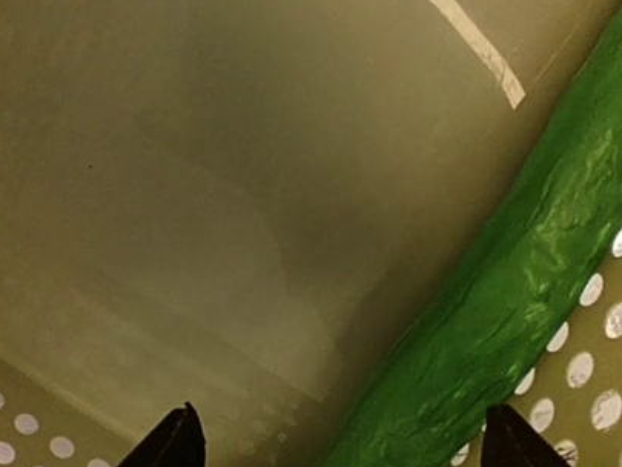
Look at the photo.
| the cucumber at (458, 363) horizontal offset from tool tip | 2.8 cm right |
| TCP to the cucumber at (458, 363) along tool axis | 2.4 cm |
